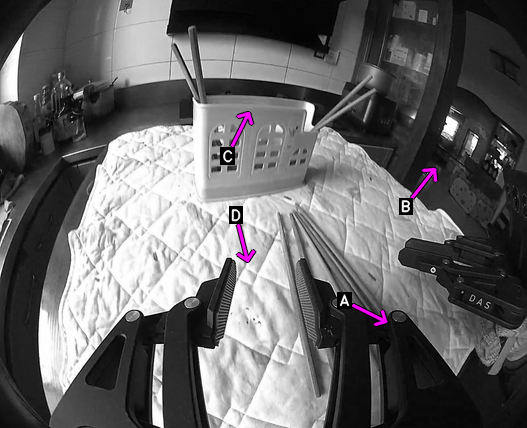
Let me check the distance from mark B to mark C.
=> 464.1 cm
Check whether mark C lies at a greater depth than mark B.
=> no
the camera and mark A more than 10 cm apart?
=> no
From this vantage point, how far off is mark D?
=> 22.9 cm
